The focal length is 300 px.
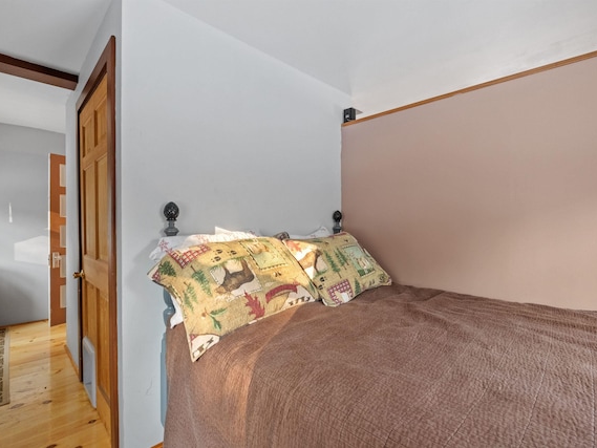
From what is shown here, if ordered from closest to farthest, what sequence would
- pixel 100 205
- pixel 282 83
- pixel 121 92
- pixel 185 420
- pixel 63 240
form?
pixel 185 420 → pixel 121 92 → pixel 100 205 → pixel 282 83 → pixel 63 240

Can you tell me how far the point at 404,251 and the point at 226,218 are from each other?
1234mm

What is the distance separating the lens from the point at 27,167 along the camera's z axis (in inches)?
135

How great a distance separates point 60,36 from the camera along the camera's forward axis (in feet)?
5.52

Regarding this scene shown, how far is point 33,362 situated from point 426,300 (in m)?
3.08

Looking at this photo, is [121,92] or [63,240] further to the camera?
[63,240]

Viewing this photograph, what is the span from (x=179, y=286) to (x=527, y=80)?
2.01 meters

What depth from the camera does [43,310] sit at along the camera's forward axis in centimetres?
344

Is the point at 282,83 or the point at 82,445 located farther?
the point at 282,83

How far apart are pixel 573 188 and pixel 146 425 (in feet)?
7.78

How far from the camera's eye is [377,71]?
222 centimetres

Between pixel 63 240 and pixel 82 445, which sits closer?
pixel 82 445

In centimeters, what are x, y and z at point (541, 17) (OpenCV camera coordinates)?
(132, -112, 164)

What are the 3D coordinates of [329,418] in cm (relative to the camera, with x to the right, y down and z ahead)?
(7, 45, 69)

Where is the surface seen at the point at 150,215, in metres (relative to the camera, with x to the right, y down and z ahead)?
(-0.72, -0.04, 1.41)

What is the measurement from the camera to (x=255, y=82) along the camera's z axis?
6.15 feet

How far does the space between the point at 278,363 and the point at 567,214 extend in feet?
5.26

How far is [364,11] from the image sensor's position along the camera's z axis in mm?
1580

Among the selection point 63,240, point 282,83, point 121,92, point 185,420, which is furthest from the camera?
point 63,240

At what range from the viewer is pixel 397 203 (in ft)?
6.93

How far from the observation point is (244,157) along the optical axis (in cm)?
180

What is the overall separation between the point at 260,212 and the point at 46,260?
3.33m

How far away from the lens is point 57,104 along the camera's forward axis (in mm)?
2801
